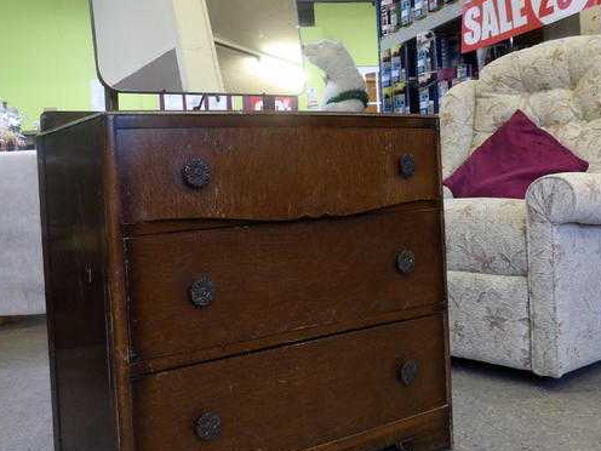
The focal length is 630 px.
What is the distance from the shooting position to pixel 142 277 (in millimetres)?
989

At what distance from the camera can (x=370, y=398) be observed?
1.27 m

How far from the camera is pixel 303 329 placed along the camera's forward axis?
1.17 metres

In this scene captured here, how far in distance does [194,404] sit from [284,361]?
7.2 inches

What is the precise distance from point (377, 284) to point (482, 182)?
1.02m

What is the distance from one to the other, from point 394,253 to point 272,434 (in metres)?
0.43

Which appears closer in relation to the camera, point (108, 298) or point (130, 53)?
point (108, 298)

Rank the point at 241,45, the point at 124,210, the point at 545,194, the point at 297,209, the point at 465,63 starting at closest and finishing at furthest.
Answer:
the point at 124,210
the point at 297,209
the point at 241,45
the point at 545,194
the point at 465,63

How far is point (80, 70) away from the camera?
717 centimetres

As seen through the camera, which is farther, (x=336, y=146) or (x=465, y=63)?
(x=465, y=63)

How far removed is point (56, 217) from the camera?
3.84ft

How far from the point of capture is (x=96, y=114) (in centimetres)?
98

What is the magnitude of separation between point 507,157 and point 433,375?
1.03 m

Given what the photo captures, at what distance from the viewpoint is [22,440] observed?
61.8 inches

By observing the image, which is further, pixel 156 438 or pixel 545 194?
pixel 545 194

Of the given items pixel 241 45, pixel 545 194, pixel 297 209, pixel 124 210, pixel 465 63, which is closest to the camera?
pixel 124 210

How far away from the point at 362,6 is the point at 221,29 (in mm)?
7759

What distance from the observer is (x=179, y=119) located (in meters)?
1.00

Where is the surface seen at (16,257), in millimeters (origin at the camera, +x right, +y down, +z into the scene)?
(-1264, 143, 2734)

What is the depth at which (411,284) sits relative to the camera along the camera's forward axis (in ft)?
4.40

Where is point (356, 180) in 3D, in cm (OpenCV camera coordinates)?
(11, -9, 122)

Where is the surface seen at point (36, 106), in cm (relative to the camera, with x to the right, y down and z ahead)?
(-306, -139, 708)

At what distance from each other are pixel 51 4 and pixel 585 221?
695cm
